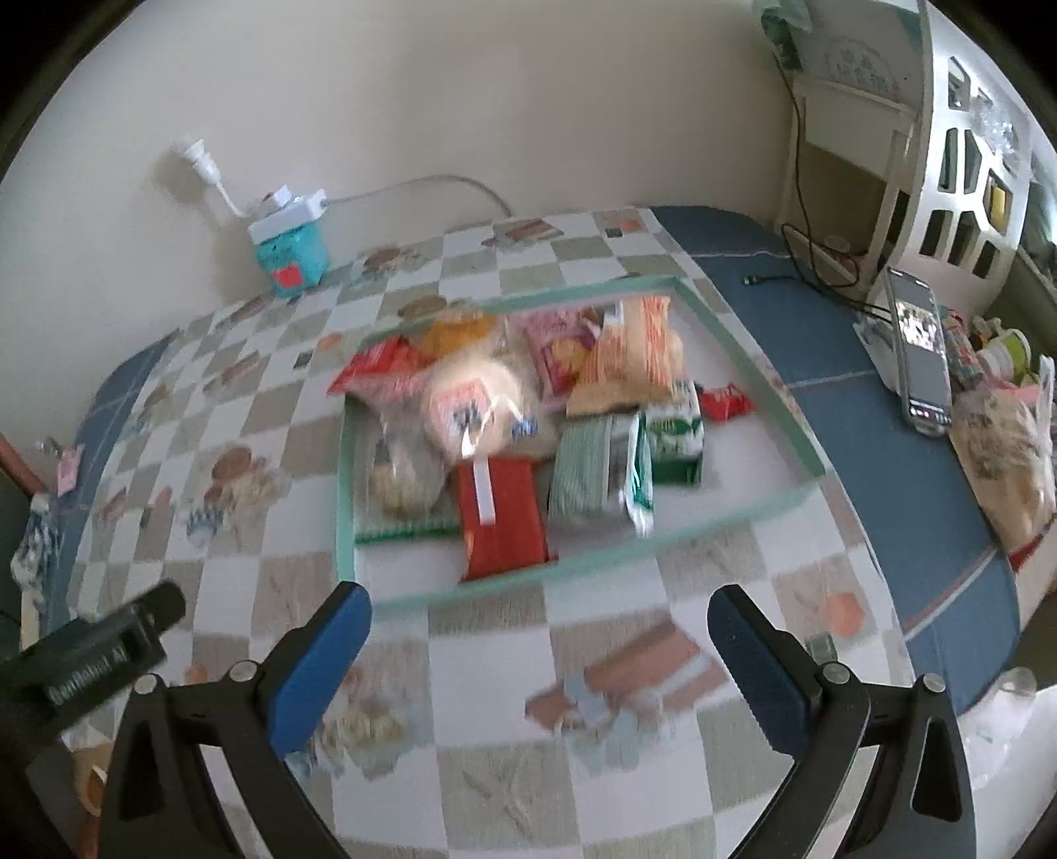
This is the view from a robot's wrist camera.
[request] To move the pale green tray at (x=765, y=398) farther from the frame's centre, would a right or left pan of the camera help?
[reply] Left.
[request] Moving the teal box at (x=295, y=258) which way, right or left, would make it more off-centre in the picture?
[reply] Left.
